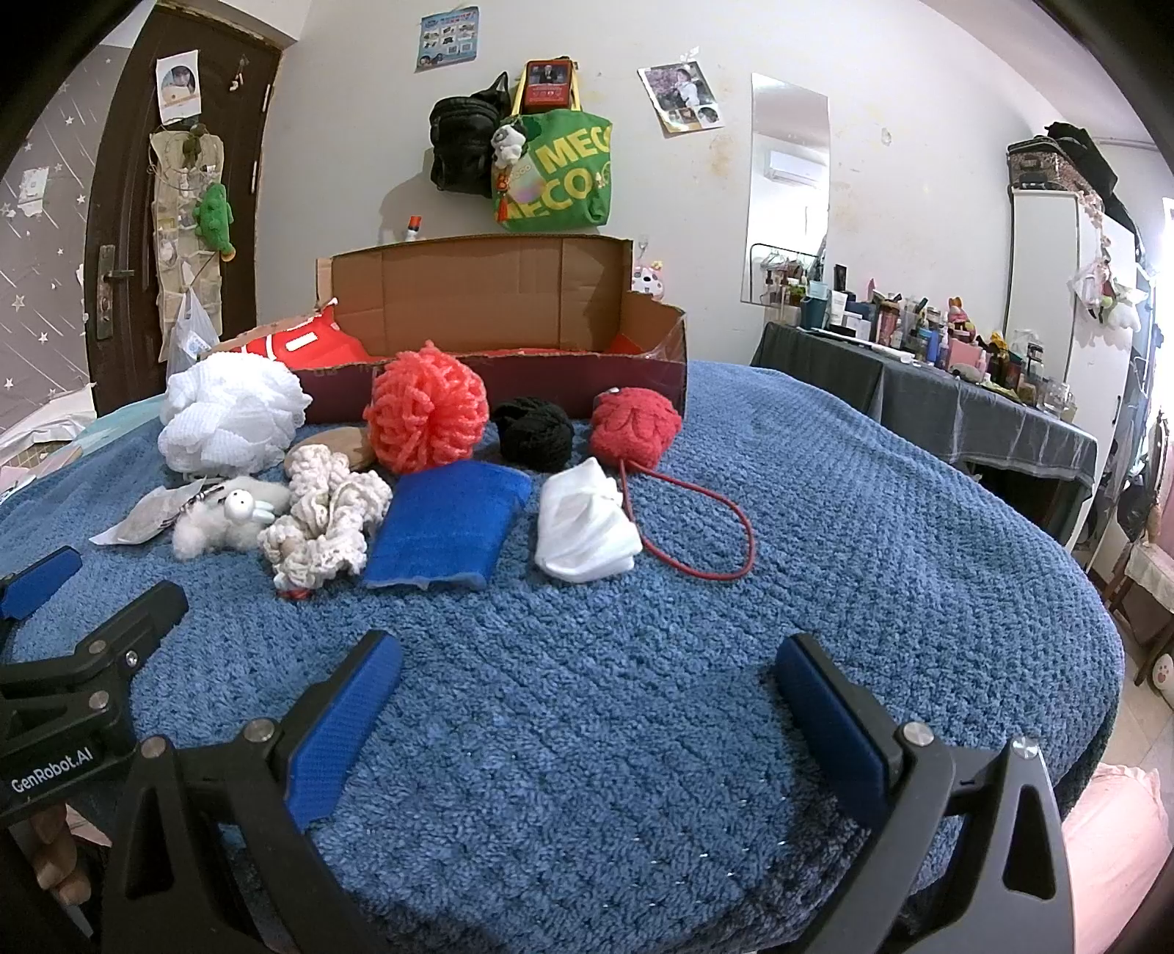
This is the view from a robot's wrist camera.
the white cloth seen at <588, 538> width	2.9cm
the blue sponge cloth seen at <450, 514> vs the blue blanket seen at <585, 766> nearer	The blue blanket
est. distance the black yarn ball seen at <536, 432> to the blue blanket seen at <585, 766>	15.3cm
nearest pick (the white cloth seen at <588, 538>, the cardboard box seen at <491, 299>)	The white cloth
